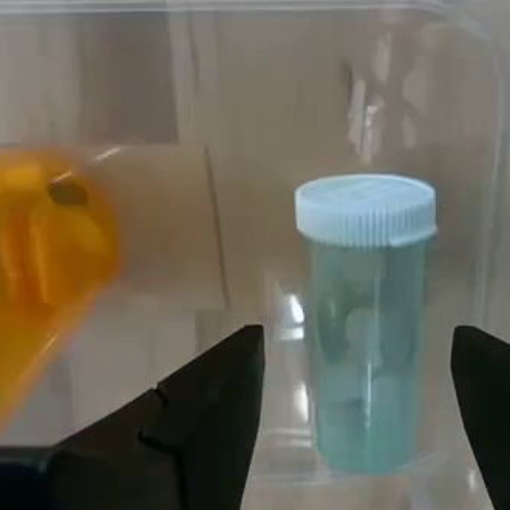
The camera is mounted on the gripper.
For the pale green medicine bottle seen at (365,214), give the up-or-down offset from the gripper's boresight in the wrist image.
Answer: up by 1.2 inches
